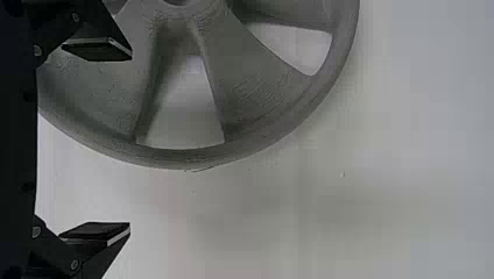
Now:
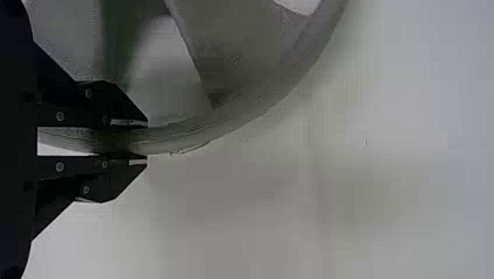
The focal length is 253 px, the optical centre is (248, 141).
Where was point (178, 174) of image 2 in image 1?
[190, 188]
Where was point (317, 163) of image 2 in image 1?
[303, 188]
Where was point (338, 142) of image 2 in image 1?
[321, 173]
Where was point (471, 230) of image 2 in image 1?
[424, 254]
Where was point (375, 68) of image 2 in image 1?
[358, 114]
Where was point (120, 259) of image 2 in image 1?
[138, 252]
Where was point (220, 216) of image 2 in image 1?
[221, 224]
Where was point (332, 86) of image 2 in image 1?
[321, 127]
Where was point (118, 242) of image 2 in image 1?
[138, 238]
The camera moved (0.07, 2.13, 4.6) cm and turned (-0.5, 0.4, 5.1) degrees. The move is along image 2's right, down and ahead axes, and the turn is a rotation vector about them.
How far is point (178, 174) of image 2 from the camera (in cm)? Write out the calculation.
Match in image 1: (190, 188)
Lens distortion: small
With the camera's turn undone = (190, 188) rotated by (0.5, -0.4, -5.1) degrees = (193, 191)
Disparity in y = 191 - 174 = 17 px
Pixels from centre = 191 - 141 = 50 px
Depth = (focal length * move down - pixels from centre * move ahead) / disparity = (253 * 2.13 - 50 * 4.6) / 17 = (538.89 - 230) / 17 = 308.89 / 17 = 18.2 cm
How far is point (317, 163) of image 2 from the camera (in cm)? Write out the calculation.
Match in image 1: (303, 188)
Lens distortion: small
With the camera's turn undone = (303, 188) rotated by (0.5, -0.4, -5.1) degrees = (305, 181)
Disparity in y = 181 - 163 = 18 px
Pixels from centre = 181 - 141 = 40 px
Depth = (focal length * move down - pixels from centre * move ahead) / disparity = (253 * 2.13 - 40 * 4.6) / 18 = (538.89 - 184) / 18 = 354.89 / 18 = 19.7 cm
